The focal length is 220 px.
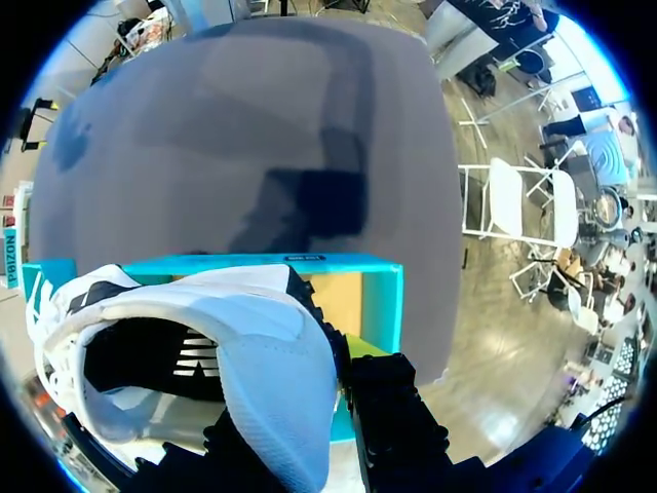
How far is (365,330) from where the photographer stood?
362 millimetres

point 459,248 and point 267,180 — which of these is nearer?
point 267,180

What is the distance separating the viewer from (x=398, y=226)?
1.276 ft

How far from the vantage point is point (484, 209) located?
4.210 feet

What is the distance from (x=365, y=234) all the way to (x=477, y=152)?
63.18 inches

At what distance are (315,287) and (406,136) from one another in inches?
13.69

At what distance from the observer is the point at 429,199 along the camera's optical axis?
1.295 feet

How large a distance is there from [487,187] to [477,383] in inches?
72.70

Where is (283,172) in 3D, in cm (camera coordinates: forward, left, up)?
(35.3, 7.4, 13.7)

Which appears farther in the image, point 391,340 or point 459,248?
point 459,248

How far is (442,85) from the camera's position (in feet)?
3.915

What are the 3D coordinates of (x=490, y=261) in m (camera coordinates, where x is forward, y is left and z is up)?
(1.352, -1.279, -0.077)

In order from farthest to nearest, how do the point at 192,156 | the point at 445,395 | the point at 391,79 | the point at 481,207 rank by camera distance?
1. the point at 445,395
2. the point at 481,207
3. the point at 391,79
4. the point at 192,156

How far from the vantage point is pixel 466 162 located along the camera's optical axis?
1254 millimetres

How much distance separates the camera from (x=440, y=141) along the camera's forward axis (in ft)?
1.282

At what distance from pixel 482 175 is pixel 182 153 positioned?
1823 millimetres

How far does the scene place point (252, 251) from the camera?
0.355 meters

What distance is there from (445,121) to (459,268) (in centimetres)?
34.6

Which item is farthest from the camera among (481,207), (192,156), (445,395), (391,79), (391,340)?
(445,395)

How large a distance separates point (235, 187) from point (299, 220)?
0.420 ft

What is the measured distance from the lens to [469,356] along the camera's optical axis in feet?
4.614

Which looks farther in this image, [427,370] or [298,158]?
[427,370]

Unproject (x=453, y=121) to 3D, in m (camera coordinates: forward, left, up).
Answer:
(1.219, -0.953, 0.981)
